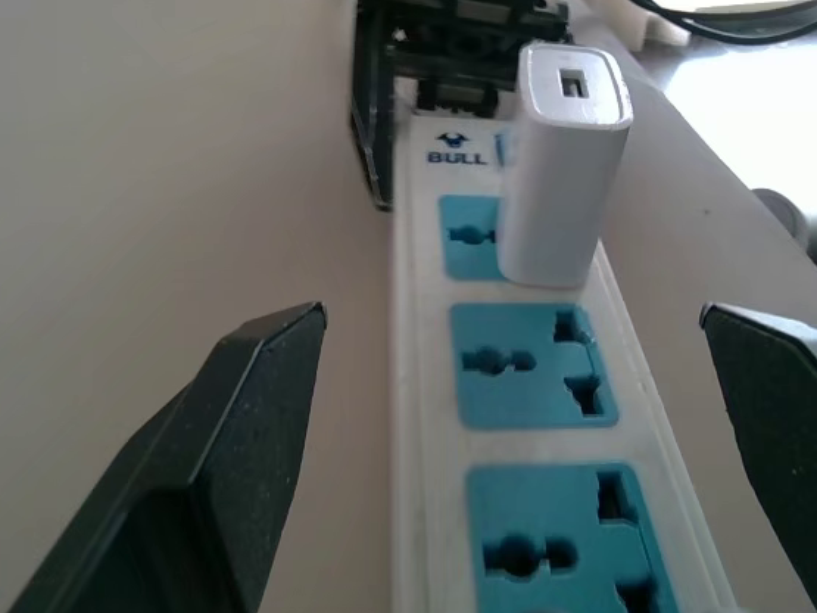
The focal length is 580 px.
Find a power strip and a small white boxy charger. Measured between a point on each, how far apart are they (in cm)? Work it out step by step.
Power strip: at (505, 534), depth ≈ 10.8 cm
Small white boxy charger: at (573, 118), depth ≈ 12.0 cm
Gap in the image plane ≈ 8.2 cm
Depth gap = 12.0 - 10.8 = 1.2 cm
Straight-line distance = sqrt(gap in the image plane^2 + depth gap^2) = sqrt(8.2^2 + 1.2^2) = 8.3 cm
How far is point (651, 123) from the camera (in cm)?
27.4
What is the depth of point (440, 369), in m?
0.131
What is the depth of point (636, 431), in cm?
12.3
